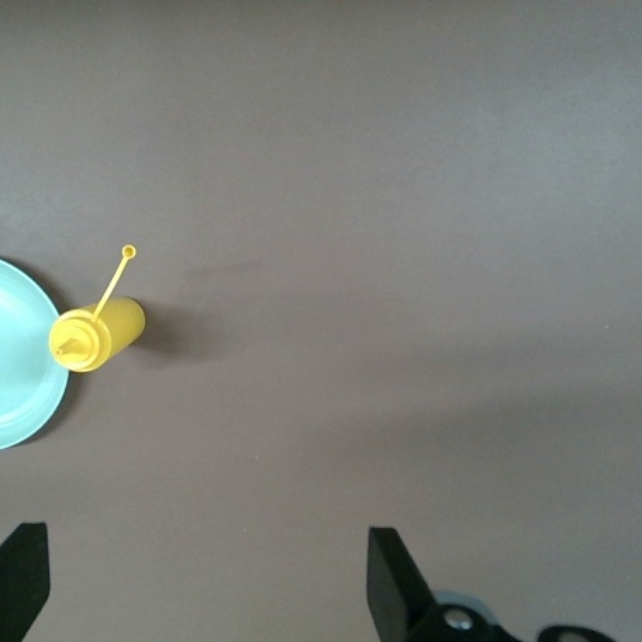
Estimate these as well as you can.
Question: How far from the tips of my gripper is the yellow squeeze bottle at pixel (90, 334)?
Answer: Around 0.264 m.

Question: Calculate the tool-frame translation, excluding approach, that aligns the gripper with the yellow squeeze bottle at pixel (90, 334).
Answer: Left by 0.102 m / up by 0.037 m.

